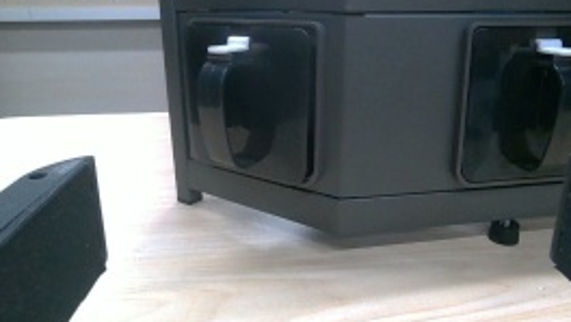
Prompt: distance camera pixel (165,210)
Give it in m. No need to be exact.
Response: around 0.32 metres

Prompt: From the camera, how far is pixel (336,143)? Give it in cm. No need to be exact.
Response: around 24 centimetres

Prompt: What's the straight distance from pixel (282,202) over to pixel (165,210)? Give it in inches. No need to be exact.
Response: around 4 inches

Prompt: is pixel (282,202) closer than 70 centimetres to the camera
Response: yes

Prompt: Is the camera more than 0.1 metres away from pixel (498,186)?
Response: yes

